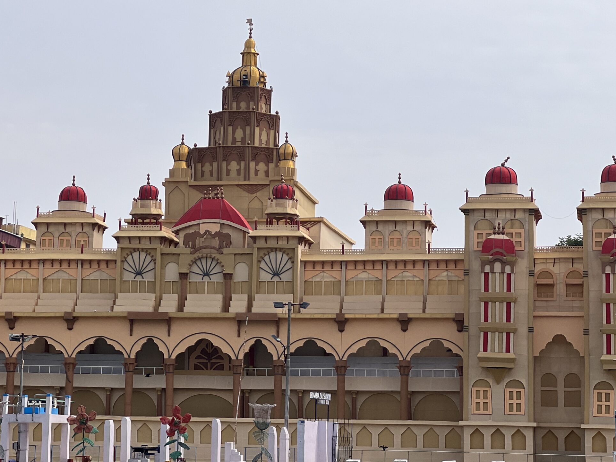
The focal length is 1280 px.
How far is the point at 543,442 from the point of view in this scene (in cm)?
7750

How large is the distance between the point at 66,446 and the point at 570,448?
2982 cm

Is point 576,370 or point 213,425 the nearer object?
point 213,425

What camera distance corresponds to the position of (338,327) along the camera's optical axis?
8001 centimetres

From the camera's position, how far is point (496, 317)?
76678 mm

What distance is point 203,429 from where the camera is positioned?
79.6 meters

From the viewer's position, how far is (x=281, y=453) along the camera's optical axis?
6274 cm

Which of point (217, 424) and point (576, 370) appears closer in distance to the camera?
point (217, 424)

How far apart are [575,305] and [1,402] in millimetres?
34398

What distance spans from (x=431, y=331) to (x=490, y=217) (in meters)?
7.91

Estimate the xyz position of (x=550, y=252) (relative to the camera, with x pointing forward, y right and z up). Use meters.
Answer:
(79.65, 15.00, -1.32)

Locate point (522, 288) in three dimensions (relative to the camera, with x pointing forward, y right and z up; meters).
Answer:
(77.47, 12.92, -3.49)

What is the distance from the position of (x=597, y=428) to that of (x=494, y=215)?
1427cm

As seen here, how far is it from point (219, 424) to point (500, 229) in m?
22.9

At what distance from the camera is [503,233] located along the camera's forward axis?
78068mm

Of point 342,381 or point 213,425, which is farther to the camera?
point 342,381

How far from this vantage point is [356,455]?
256ft

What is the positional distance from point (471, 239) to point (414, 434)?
1244cm

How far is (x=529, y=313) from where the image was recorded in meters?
77.2

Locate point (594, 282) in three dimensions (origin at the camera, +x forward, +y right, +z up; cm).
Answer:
(7663, 1704, -306)

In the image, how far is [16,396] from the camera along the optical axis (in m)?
71.2
